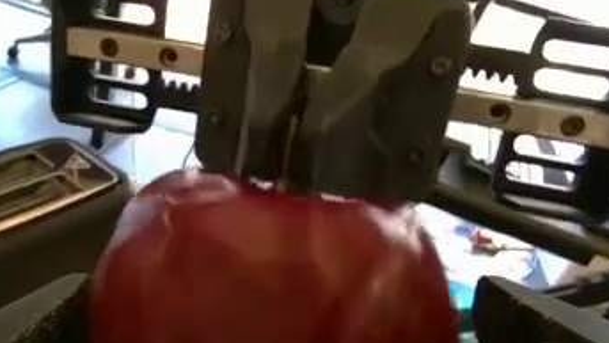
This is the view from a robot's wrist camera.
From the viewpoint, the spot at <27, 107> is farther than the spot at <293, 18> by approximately 254.5 centimeters.
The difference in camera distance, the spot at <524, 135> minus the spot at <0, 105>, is -245.3 centimeters.
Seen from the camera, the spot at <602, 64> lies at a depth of 19.1 centimeters.
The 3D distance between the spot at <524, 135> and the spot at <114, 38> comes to 13.3 centimeters.
